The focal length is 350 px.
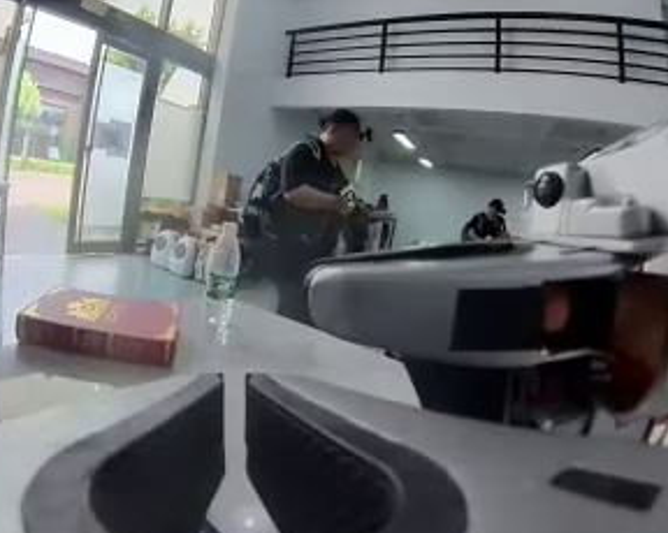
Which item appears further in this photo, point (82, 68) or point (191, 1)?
point (191, 1)

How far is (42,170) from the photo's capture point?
249.5cm

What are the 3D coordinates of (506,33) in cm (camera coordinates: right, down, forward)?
(232.1, -272.4, 378.5)

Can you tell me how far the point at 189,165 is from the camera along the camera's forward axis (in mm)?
4159

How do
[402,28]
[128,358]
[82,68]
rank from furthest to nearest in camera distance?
[402,28], [82,68], [128,358]

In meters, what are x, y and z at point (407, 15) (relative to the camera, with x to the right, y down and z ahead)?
(1.191, -3.340, 4.166)

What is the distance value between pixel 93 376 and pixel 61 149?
3396 mm

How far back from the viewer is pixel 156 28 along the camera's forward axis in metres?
3.07

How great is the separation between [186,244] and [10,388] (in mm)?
3180

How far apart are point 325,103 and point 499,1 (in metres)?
2.71

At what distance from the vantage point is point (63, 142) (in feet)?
8.57

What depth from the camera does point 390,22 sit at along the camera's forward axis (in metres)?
4.21

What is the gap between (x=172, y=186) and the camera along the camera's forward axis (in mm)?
4001

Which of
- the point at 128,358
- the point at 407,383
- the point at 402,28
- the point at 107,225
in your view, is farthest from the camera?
the point at 402,28

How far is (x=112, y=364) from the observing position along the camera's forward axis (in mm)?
494

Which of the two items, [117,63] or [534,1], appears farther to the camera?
[534,1]

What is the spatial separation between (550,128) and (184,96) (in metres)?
4.67

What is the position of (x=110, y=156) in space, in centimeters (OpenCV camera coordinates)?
(-237.6, -115.2, 311.3)

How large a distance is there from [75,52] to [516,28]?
512.2 cm

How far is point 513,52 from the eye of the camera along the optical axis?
3.80 meters

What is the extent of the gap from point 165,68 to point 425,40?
134.69 inches

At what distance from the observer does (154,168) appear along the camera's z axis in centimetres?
367.8
